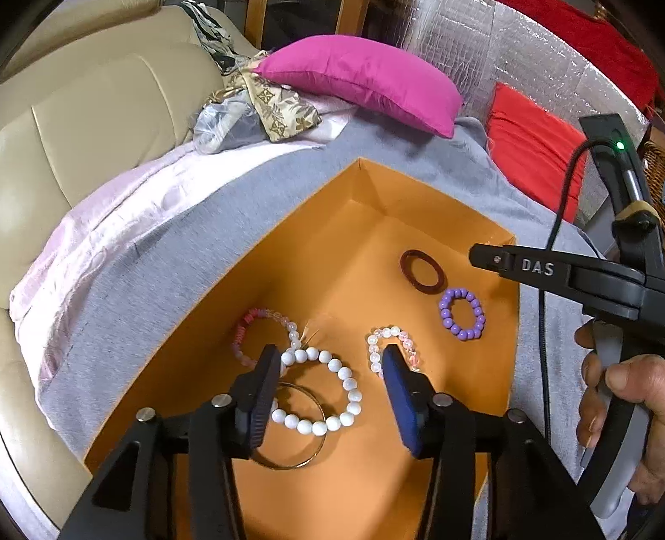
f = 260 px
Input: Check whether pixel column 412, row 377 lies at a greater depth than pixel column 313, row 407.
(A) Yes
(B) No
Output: (B) No
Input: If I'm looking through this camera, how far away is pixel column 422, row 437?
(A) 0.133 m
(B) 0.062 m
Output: (B) 0.062 m
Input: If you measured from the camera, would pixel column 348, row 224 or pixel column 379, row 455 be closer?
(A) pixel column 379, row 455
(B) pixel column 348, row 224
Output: (A) pixel column 379, row 455
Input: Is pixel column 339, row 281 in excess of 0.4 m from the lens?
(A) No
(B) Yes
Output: (A) No
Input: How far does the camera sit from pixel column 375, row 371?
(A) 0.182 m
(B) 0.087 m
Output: (A) 0.182 m
